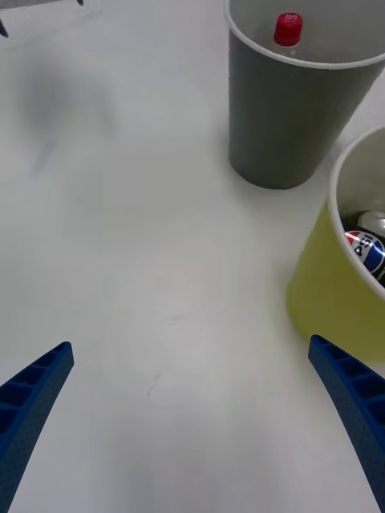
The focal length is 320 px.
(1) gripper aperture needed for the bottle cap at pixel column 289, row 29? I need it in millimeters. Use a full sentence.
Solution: A gripper closing on the bottle cap at pixel column 289, row 29 needs an opening of about 32 mm.
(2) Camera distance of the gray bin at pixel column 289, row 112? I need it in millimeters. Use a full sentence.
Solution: The camera sees the gray bin at pixel column 289, row 112 at a depth of 371 mm.
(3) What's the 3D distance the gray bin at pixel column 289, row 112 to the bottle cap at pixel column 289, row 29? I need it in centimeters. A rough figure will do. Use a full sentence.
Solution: The Euclidean distance from the gray bin at pixel column 289, row 112 to the bottle cap at pixel column 289, row 29 measures 10 cm.
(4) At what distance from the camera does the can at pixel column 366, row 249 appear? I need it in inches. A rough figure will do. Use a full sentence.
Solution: Along the camera's viewing axis, the can at pixel column 366, row 249 is 13 in out.
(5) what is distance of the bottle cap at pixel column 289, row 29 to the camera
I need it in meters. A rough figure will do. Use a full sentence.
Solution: In camera coordinates, the bottle cap at pixel column 289, row 29 has a depth of 0.37 m.
